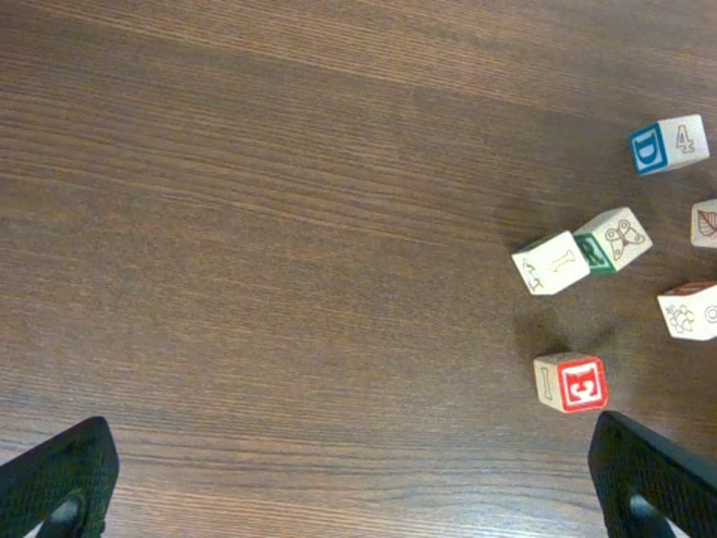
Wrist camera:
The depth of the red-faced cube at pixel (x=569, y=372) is 29.5 cm.
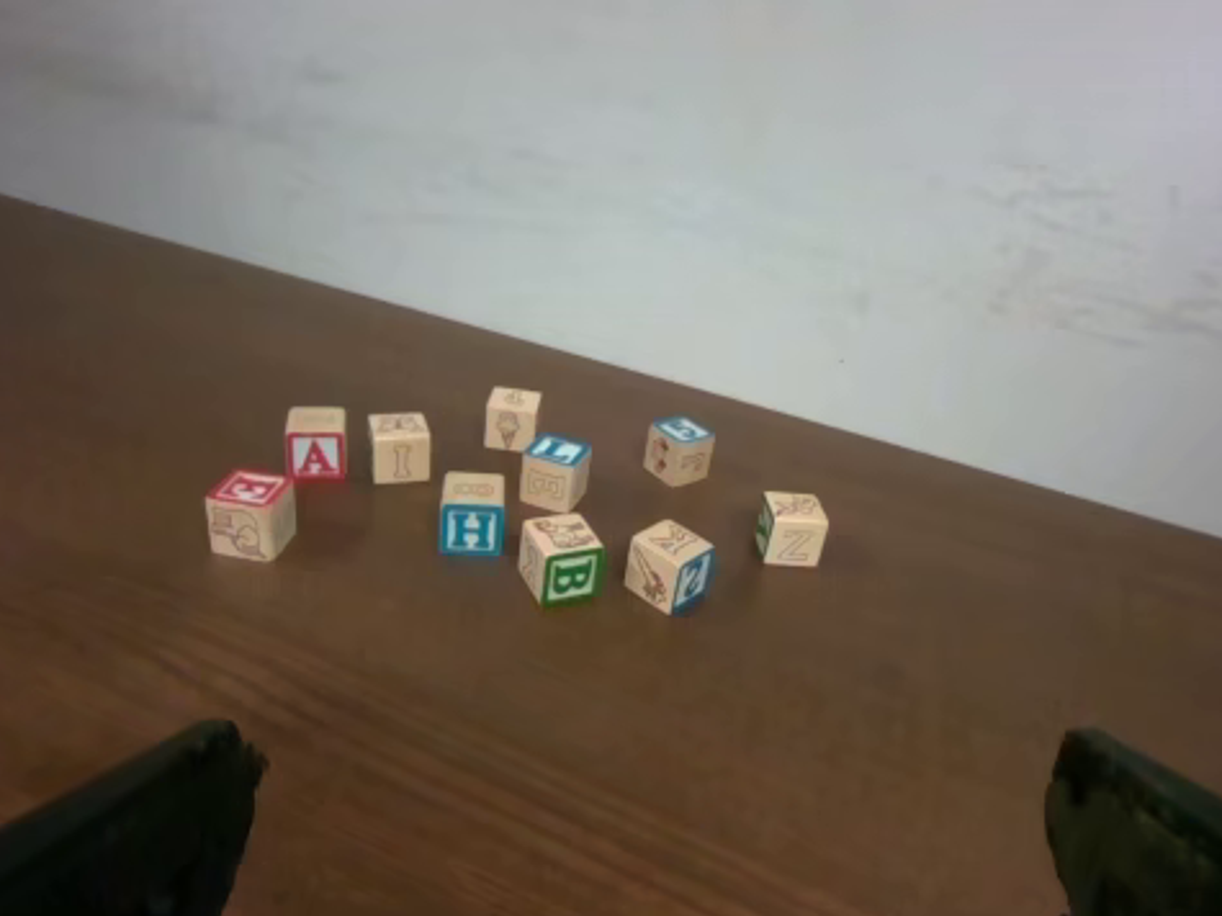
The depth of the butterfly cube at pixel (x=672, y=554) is 39.4 cm.
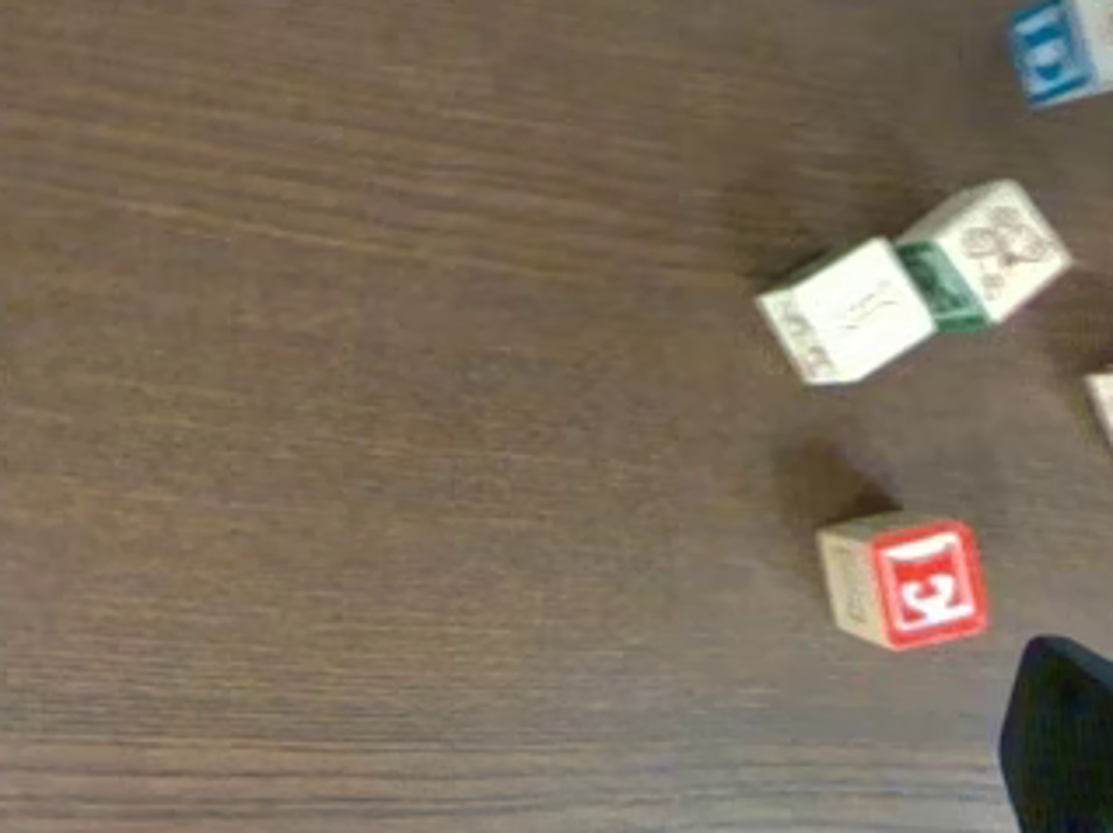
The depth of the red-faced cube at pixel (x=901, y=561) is 30.6 cm.
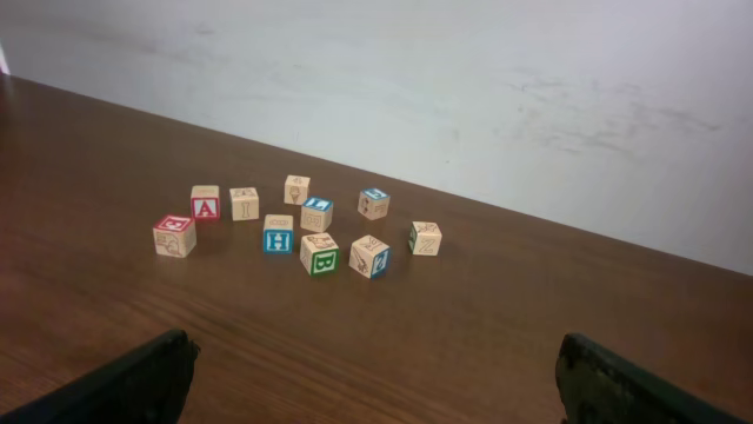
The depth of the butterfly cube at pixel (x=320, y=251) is 38.2 cm.
